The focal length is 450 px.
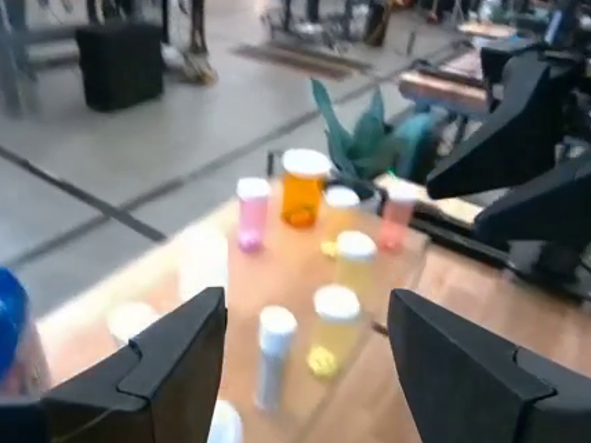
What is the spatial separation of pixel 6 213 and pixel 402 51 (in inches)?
195.23

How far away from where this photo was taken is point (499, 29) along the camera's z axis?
203.9 centimetres

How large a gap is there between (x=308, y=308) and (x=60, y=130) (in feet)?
10.165

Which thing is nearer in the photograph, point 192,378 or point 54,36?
point 192,378

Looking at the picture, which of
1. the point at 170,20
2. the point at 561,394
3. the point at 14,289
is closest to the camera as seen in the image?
the point at 561,394

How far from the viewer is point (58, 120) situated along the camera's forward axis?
10.009 feet

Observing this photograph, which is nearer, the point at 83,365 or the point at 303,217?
the point at 83,365

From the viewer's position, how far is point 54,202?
2.215 metres

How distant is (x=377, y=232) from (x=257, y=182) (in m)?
0.148

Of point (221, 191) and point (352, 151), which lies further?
point (221, 191)

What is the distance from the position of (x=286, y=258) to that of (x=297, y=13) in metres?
5.780

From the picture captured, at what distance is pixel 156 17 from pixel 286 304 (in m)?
4.368

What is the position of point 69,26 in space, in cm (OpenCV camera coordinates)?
(-160.3, -138.1, 311.0)

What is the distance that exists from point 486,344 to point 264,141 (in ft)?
10.397

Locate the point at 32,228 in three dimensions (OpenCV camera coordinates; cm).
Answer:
(-121.8, 3.2, 200.3)

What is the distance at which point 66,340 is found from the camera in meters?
0.297

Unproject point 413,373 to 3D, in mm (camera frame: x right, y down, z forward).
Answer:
(24, 32, 93)

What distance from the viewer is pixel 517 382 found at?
65mm

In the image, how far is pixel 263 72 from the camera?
15.233ft

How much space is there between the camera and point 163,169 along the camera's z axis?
265.9 cm

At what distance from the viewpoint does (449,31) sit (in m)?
5.770

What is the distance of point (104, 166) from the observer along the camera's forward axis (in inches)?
102.14

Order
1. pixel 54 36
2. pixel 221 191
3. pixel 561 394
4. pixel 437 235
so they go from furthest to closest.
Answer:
pixel 54 36, pixel 221 191, pixel 437 235, pixel 561 394
